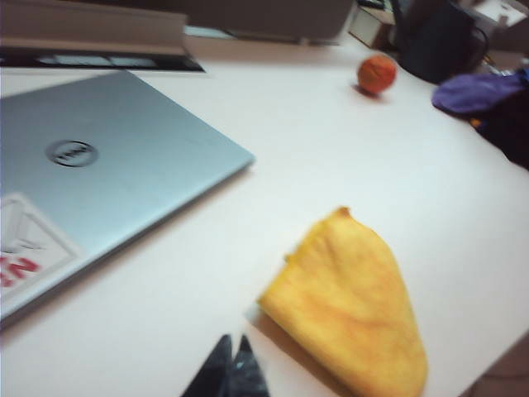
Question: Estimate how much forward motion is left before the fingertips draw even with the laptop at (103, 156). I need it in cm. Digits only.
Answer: 28.3

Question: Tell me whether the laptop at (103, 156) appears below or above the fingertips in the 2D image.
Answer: above

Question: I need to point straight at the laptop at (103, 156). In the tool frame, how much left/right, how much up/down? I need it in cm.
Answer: 16.1 to the left, then 6.5 down

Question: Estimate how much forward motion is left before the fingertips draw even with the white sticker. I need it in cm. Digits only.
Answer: 16.2

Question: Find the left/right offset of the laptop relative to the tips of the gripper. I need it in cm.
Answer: 16.1 to the left

